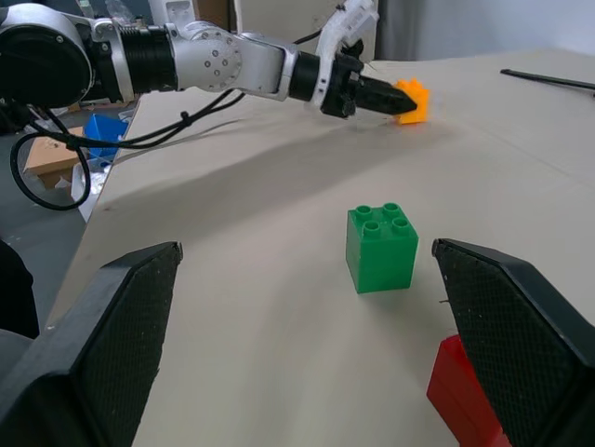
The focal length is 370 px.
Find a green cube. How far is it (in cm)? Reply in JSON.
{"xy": [383, 237], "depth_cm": 19.3}
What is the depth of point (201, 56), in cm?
32.4
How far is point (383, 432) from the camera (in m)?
0.146
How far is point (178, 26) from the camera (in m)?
0.324
